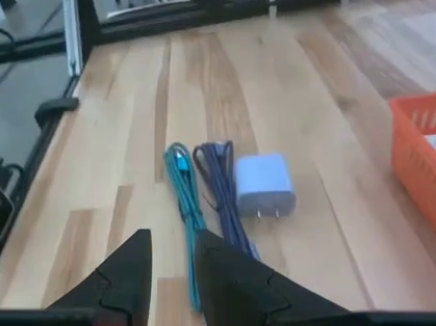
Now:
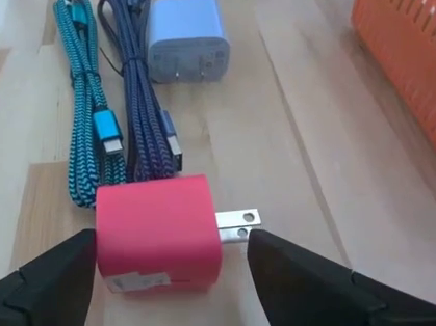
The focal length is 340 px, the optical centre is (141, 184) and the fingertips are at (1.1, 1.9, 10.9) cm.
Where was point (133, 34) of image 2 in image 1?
[223, 181]
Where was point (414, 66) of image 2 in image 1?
out of view
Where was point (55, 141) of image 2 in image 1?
[173, 261]
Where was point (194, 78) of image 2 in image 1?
[270, 215]
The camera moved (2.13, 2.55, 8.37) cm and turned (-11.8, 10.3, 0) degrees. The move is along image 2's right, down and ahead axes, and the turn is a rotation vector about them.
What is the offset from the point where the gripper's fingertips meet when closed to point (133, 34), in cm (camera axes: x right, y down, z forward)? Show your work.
Same point in image 1: (223, 181)
Lens distortion: small
Corrected for the turn = (223, 181) rotated by (11.8, -10.3, 0) degrees = (161, 111)
Parallax in y = 111 - 34 = 77 px
Pixels from centre = 111 - 184 = -73 px
Depth = (focal length · move down - pixels from centre · move ahead) / parallax = (340 · 2.55 - (-73) · 8.37) / 77 = (867 - (-611.01)) / 77 = 1478.01 / 77 = 19.2 cm
Right of the camera = (x - centre x) · depth / focal length = (133 - 141) · 19.2 / 340 = -0.5 cm
Down from the camera = (y - centre y) · depth / focal length = (34 - 184) · 19.2 / 340 = -8.5 cm
From the fingertips = (right, down, depth) - fingertips = (-0.5, -8.5, 19.2) - (1.1, 1.9, 10.9) = (-1.6, -10.4, 8.3) cm
If I closed now, would that point be between the fingertips? no
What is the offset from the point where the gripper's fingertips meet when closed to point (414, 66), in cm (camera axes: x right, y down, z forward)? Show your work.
Same point in image 1: out of view, so can't triangulate
Depth ≈ 15.1 cm
Right of the camera ≈ 12.3 cm
Down from the camera ≈ -5.3 cm
From the fingertips = (right, down, depth) - fingertips = (12.3, -5.3, 15.1) - (1.1, 1.9, 10.9) = (11.2, -7.2, 4.2) cm
If I closed now, would that point be between the fingertips? no
